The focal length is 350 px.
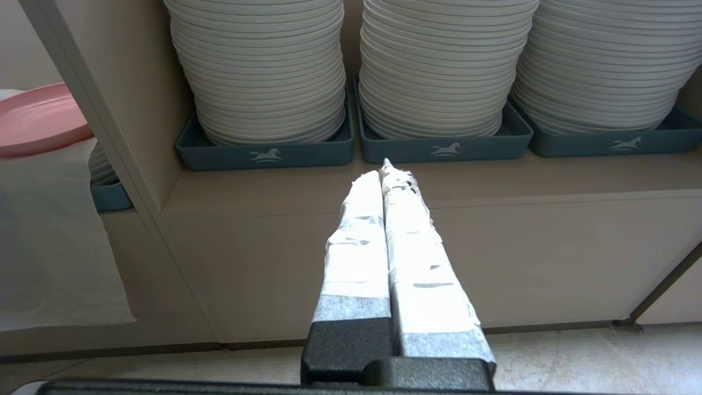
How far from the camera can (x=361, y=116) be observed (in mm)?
573

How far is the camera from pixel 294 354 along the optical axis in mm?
706

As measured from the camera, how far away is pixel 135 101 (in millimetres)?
409

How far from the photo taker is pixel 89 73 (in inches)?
13.33

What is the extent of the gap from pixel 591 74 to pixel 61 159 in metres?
0.689

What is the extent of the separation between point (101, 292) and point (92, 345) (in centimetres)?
24.6

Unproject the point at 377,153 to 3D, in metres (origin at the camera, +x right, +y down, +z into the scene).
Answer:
(0.035, -0.065, 0.512)

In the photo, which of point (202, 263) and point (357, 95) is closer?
point (202, 263)

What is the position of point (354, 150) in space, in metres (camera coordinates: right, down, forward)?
(0.001, -0.075, 0.549)

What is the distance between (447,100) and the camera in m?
0.476

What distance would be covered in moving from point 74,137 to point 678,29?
2.475ft

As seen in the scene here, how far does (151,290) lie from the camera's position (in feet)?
1.826

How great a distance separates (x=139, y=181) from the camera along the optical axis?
0.424m

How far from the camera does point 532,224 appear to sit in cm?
50.5

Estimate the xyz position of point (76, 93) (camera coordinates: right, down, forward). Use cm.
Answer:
(-27.7, -10.5, 35.1)

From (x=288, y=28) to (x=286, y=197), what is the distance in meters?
0.209

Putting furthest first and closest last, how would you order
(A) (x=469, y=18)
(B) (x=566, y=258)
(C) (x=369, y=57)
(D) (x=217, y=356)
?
(D) (x=217, y=356) → (B) (x=566, y=258) → (C) (x=369, y=57) → (A) (x=469, y=18)

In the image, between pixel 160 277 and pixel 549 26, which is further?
pixel 160 277

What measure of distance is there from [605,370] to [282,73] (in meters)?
0.792

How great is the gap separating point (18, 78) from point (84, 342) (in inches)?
20.33

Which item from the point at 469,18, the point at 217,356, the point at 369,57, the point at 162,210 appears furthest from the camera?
the point at 217,356

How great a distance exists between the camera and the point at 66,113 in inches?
20.09

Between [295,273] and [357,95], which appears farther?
[357,95]
